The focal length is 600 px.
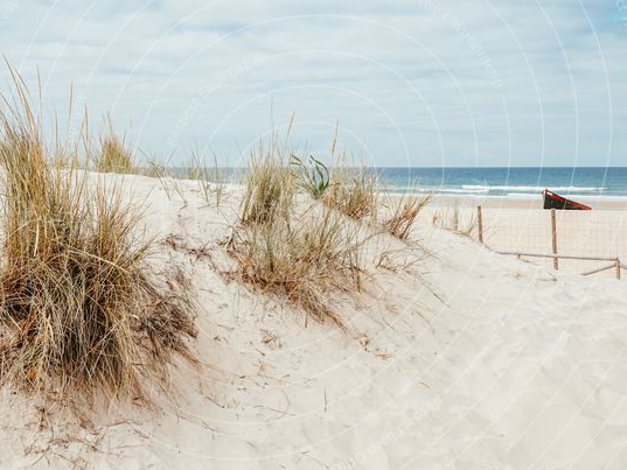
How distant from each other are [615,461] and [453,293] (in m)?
2.23

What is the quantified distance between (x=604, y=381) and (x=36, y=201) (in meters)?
3.87

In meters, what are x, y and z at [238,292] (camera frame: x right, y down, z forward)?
(-0.52, 0.40, 4.16)

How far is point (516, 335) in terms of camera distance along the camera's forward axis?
4.77 meters

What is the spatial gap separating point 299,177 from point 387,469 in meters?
3.27

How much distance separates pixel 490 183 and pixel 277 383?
168 feet

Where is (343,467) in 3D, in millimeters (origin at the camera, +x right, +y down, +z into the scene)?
(152, 1174, 3030)

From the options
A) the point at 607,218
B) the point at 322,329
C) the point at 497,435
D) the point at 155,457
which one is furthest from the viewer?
the point at 607,218

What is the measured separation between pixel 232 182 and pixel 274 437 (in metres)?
2.94

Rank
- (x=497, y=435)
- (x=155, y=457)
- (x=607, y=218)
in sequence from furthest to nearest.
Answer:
(x=607, y=218) → (x=497, y=435) → (x=155, y=457)

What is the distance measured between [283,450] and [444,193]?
37470mm

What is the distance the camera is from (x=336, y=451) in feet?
10.3

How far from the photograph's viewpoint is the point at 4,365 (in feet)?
9.27

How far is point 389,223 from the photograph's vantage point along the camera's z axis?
5913mm

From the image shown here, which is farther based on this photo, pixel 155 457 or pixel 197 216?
pixel 197 216

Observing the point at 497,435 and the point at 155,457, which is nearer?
the point at 155,457

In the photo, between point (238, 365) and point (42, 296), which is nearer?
point (42, 296)

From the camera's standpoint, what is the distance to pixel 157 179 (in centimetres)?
549

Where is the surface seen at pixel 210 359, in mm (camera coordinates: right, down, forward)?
(-616, 747, 3566)

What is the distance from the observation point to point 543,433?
11.6 feet

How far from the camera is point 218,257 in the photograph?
440cm

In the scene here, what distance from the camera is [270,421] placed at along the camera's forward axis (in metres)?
3.27

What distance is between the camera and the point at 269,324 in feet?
13.2
